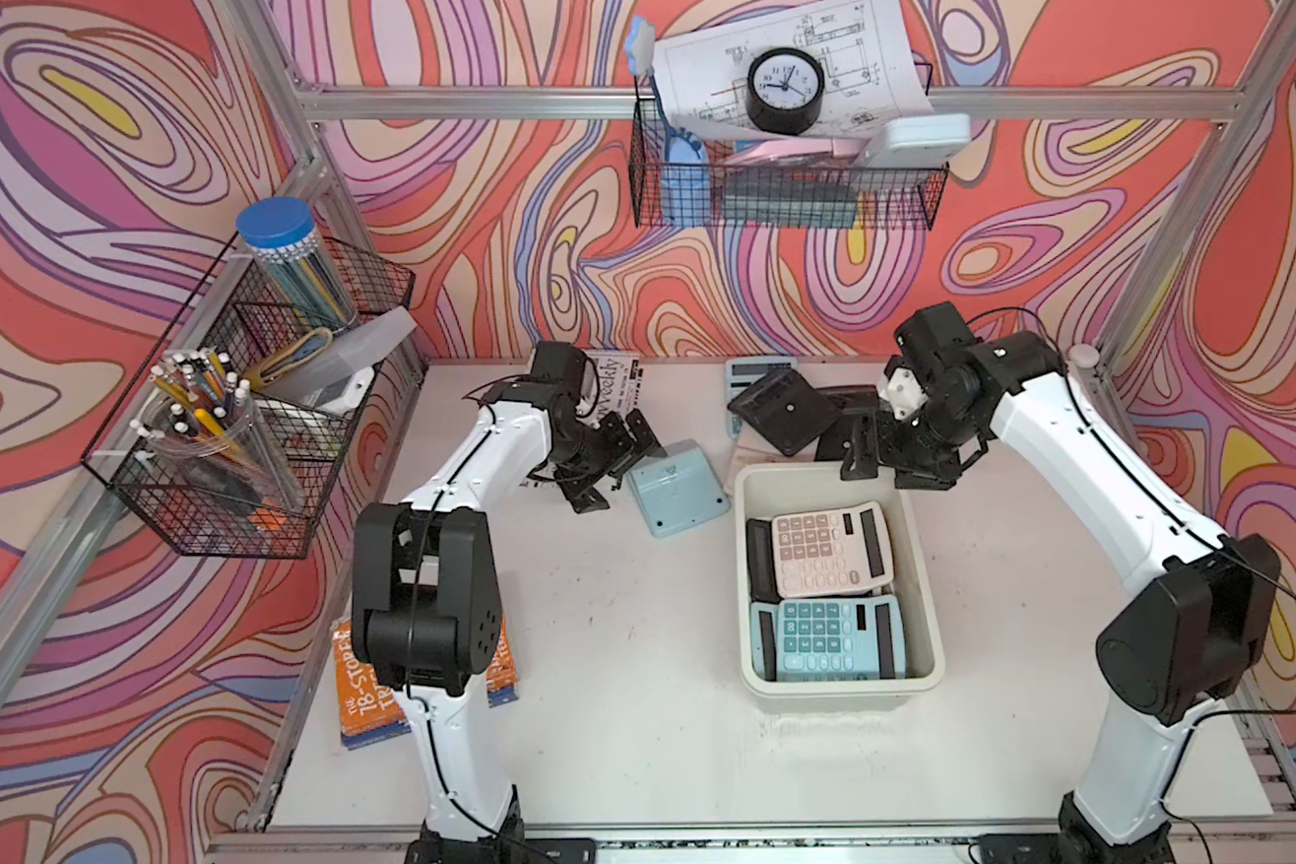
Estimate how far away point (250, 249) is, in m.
0.71
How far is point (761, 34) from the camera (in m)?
0.84
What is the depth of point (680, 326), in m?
1.22
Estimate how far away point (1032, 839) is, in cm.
76.6
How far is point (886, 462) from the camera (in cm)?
73.6
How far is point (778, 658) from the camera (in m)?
0.84
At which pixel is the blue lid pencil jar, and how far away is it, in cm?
(282, 232), 70.3 cm
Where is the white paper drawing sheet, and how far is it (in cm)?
(842, 64), 84.6 cm
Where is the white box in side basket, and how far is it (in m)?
(337, 379), 0.736 m
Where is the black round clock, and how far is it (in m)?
(786, 86), 0.801 m
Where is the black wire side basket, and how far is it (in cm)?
(233, 435), 62.5 cm
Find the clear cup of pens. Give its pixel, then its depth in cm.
(199, 412), 57.1 cm
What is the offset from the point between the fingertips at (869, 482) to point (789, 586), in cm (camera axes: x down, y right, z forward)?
13.4, -8.8, 5.8
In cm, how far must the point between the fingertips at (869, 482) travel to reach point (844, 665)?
21.2
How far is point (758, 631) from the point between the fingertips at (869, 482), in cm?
22.3
